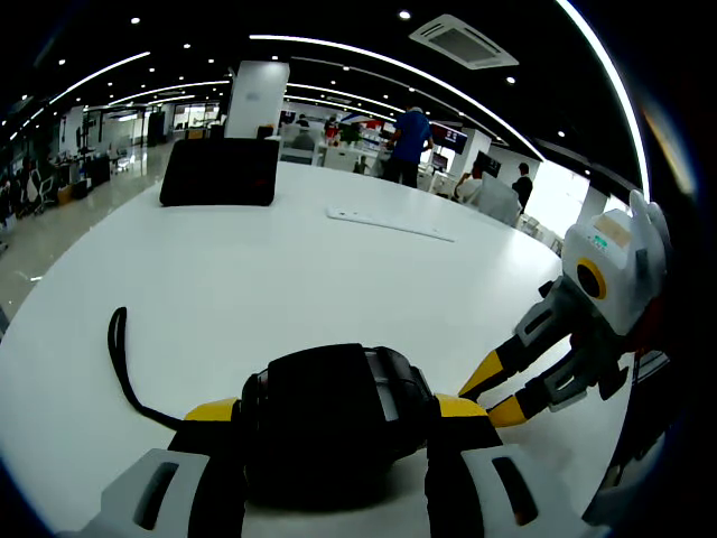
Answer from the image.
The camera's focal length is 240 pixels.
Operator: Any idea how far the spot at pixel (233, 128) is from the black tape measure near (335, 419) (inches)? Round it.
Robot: Somewhere around 236 in.
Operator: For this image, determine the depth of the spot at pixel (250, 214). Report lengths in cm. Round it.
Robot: Roughly 37 cm.
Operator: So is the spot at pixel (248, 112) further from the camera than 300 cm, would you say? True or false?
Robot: True
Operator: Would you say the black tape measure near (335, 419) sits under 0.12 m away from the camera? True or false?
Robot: True
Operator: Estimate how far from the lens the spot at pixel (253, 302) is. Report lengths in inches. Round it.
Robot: That's 8 in.
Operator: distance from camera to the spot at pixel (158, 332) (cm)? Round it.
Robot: 15 cm.
